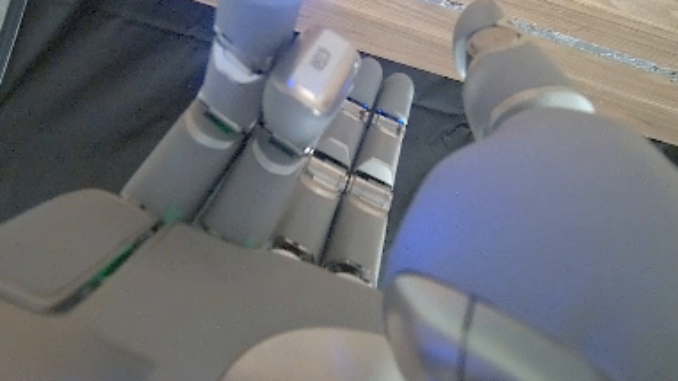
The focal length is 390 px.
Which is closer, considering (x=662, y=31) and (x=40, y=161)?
(x=662, y=31)

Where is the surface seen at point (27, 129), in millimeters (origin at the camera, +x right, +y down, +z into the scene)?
(-500, -92, 594)

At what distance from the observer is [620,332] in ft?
0.147

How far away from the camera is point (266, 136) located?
0.100 meters

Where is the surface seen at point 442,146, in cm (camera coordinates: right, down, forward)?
(17.8, -7.4, 70.1)

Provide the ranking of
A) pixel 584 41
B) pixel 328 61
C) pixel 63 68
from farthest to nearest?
pixel 63 68 → pixel 584 41 → pixel 328 61

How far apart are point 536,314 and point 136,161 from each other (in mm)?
681

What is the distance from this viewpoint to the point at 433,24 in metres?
0.447

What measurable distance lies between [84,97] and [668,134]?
94.9 cm

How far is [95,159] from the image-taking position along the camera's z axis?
0.615 m

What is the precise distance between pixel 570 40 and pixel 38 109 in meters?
0.738

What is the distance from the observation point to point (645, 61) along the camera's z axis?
1.343 ft

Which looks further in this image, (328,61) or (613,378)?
(328,61)

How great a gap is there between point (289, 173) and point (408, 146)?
60.9 cm

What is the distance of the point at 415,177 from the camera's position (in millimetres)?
702

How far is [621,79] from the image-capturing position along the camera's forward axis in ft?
1.566

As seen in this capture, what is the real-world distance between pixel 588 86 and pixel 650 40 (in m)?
0.184

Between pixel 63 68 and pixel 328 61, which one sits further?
pixel 63 68

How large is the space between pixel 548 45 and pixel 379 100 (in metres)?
0.362

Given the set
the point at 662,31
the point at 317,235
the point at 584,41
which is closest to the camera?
the point at 317,235

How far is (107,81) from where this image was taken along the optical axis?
1.974 feet

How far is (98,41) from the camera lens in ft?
1.941

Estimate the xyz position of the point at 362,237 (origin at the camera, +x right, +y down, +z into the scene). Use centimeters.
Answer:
(0.7, 1.3, 12.2)
